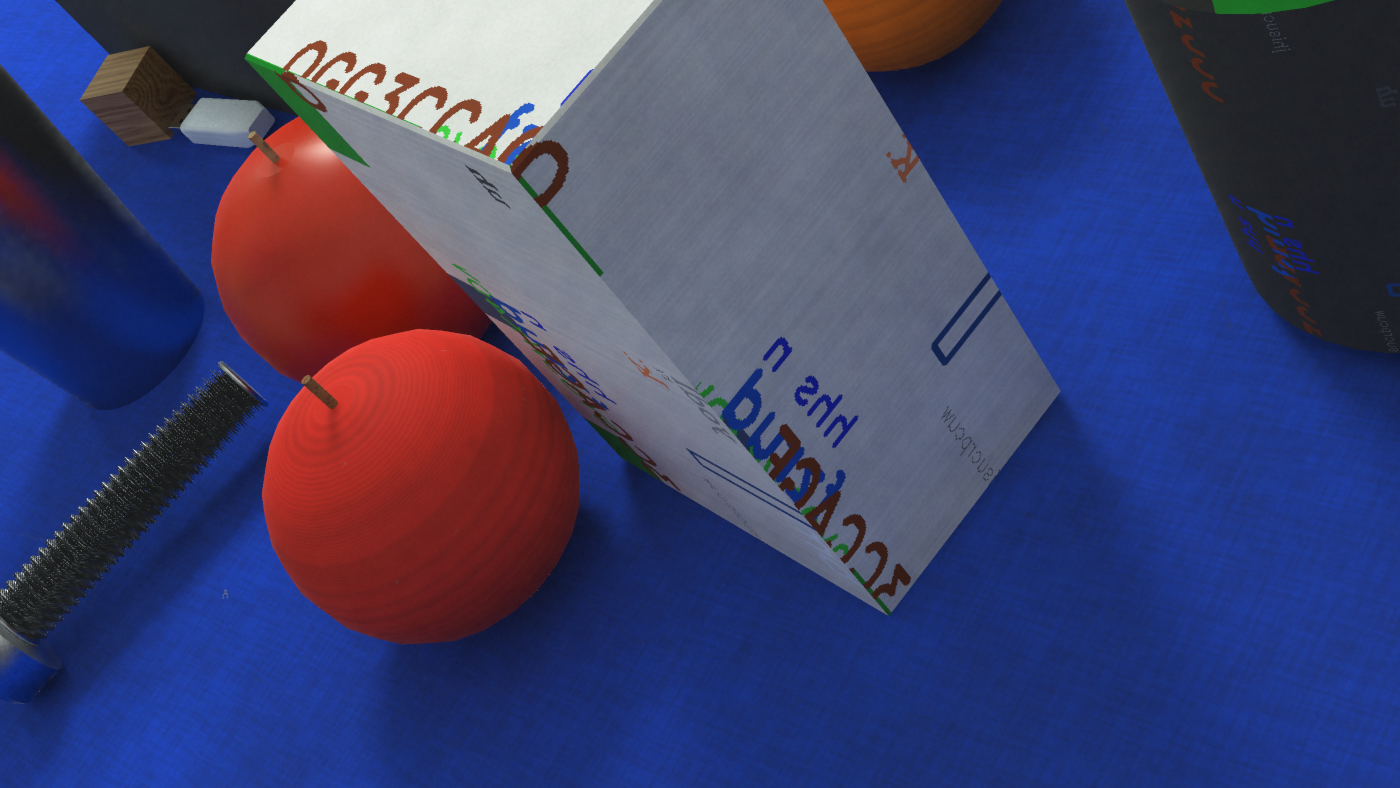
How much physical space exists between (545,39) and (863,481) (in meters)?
0.117

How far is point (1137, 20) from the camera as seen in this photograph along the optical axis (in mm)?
324

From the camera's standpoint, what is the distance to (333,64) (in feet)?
1.101

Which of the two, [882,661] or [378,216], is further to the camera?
[378,216]

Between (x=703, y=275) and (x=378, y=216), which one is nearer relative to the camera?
(x=703, y=275)

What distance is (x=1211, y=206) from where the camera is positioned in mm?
409

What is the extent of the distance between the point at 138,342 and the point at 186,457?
0.242 feet

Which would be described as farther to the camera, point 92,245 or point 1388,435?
point 92,245

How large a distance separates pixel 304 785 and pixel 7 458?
0.227 m

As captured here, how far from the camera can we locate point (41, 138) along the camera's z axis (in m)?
0.541

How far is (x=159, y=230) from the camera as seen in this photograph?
64.9cm

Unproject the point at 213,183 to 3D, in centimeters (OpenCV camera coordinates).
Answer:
(-17.8, -7.7, 65.0)

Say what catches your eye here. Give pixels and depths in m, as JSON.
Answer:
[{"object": "bolt", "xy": [111, 529], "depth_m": 0.516}, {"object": "block", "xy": [137, 96], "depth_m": 0.674}]

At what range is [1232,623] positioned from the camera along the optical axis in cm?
34.5

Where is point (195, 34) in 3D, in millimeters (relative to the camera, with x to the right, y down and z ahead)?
(-181, -129, 638)

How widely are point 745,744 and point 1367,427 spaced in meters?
0.145

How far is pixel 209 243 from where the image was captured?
626 mm

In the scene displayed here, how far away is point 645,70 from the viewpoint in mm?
296
